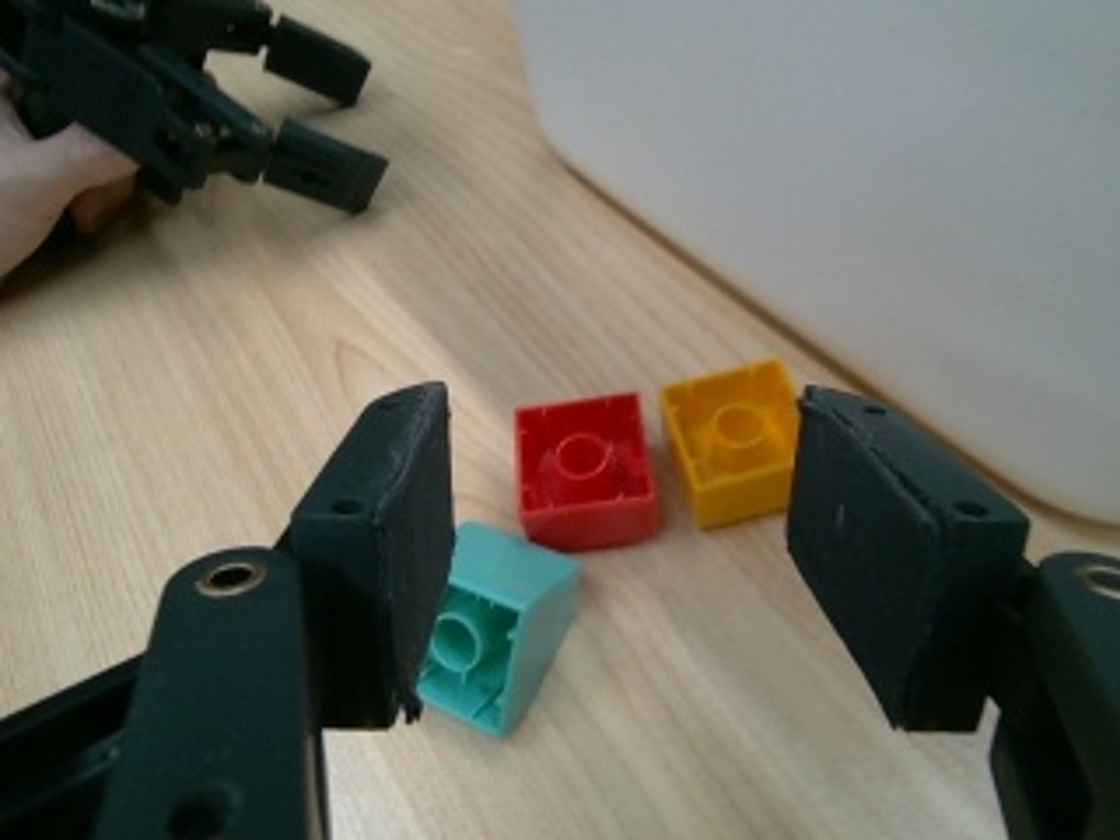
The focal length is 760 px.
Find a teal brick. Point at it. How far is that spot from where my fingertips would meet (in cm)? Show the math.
Where the fingertips would meet: at (621, 478), depth ~ 11.2 cm
Teal brick: at (502, 624), depth ~ 16.7 cm
Ahead = object depth - fingertip depth = 16.7 - 11.2 = 5.5 cm
Right of the fingertips ~ -2.2 cm
Down from the fingertips ~ 3.6 cm
Distance = sqrt(ahead**2 + right**2 + down**2) = sqrt(5.5**2 + (-2.2)**2 + 3.6**2) = 6.9 cm
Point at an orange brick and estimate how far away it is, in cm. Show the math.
Position in the image: (729, 439)
Opposite edges: (722, 372), (758, 515)
Size in the image = sqrt((758 - 722)**2 + (515 - 372)**2) = 147 px
Real size ~ 3.6 cm
Distance from the camera = focal length * real size / size in the image = 760 * 3.6 / 147 = 18.6 cm
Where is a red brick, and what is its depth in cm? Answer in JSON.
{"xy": [582, 467], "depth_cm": 18.9}
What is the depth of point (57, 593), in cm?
20.9
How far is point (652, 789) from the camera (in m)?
0.16
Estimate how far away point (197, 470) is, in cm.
22.8
